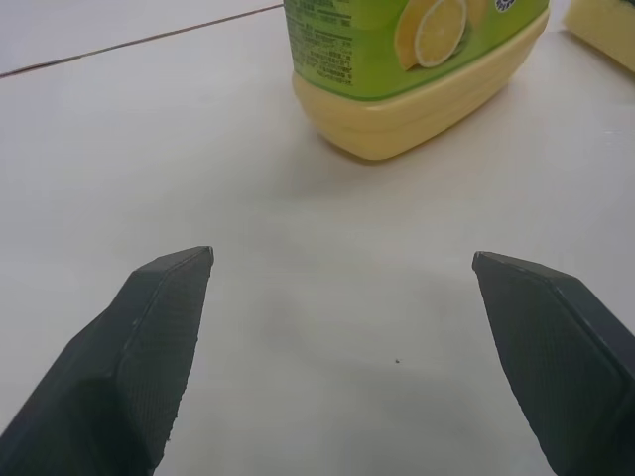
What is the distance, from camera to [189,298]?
8.4 centimetres

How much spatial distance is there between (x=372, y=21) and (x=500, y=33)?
7.4 centimetres

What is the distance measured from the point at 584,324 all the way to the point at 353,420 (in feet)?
0.244

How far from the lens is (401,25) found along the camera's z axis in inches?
5.59

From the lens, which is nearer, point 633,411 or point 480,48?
point 633,411

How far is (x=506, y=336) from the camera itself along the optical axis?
85mm

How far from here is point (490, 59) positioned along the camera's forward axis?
0.584 feet

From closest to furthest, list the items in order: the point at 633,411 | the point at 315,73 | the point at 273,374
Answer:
the point at 633,411, the point at 273,374, the point at 315,73

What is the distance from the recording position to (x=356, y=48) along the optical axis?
0.489 ft

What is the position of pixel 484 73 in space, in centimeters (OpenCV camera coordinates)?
(7.9, -7.8, 18.2)

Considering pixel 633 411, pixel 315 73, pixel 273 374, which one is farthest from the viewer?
pixel 315 73

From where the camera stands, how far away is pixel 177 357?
0.076 meters

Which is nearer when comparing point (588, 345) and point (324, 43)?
point (588, 345)

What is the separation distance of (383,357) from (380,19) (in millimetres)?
118

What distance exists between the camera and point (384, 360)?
0.125 meters

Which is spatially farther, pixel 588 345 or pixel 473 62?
pixel 473 62

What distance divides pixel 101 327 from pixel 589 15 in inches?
12.08

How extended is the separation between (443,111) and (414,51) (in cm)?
3.9

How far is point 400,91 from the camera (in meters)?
0.162

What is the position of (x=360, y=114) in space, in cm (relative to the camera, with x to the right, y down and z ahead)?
(1.8, -5.3, 16.6)

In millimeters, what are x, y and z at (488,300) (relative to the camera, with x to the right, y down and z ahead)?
(41, 15, 94)

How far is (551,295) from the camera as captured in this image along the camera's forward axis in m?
0.070

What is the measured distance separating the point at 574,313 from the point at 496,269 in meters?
0.026
